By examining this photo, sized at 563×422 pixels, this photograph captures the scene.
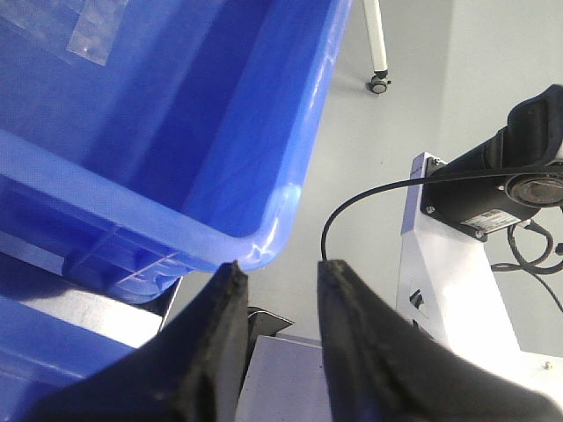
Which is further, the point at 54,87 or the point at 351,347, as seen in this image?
the point at 54,87

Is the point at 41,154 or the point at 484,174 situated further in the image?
the point at 484,174

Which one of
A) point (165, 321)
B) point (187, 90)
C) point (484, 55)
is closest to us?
point (165, 321)

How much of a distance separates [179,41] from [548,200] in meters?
0.375

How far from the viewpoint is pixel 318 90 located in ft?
0.803

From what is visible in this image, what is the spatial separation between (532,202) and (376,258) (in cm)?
96.6

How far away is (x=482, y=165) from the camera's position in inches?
17.64

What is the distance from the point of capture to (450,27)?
2.069 meters

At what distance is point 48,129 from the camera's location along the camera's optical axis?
0.317m

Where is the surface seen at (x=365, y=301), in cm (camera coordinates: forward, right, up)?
(9.2, 1.8, -2.4)

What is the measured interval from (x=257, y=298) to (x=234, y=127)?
917 millimetres

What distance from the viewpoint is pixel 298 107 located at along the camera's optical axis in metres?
0.234

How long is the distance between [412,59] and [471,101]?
33.2 centimetres

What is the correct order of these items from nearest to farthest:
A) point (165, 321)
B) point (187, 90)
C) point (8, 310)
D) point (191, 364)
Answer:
point (191, 364) < point (8, 310) < point (165, 321) < point (187, 90)

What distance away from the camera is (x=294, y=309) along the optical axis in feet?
4.028

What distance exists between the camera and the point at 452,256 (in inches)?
19.61

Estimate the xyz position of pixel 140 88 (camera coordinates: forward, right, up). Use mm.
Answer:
(368, -120, 87)

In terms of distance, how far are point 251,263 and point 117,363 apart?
11.6 centimetres

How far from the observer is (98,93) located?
0.347 m

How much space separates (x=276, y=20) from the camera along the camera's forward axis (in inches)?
16.05

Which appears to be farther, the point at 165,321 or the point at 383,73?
the point at 383,73

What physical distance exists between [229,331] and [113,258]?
15.8 cm

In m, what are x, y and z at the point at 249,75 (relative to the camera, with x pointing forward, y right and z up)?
(0.394, -0.030, 0.106)
